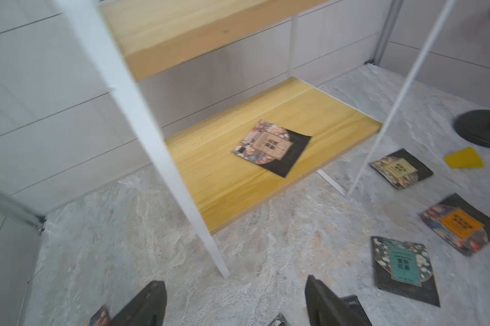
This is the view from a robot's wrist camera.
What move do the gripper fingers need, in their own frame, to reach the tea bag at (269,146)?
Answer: Right by 4.6 centimetres, up by 0.5 centimetres, forward by 19.4 centimetres.
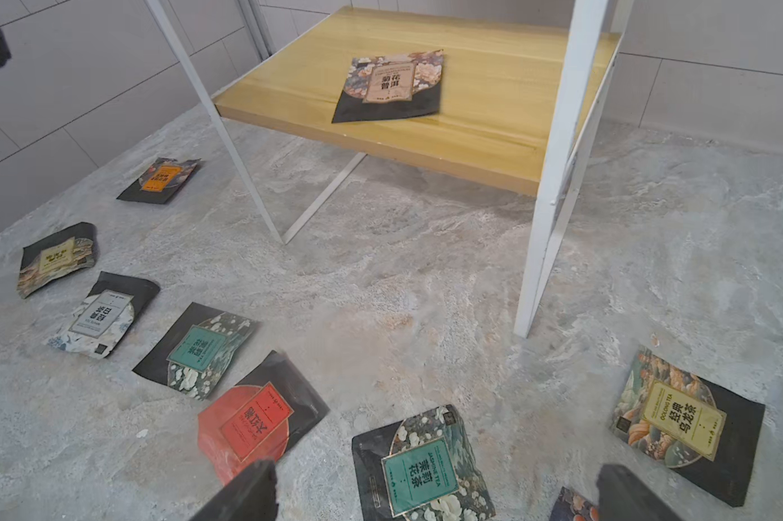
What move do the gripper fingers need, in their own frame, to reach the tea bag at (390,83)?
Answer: Left by 3.8 centimetres, up by 7.2 centimetres, forward by 27.2 centimetres.
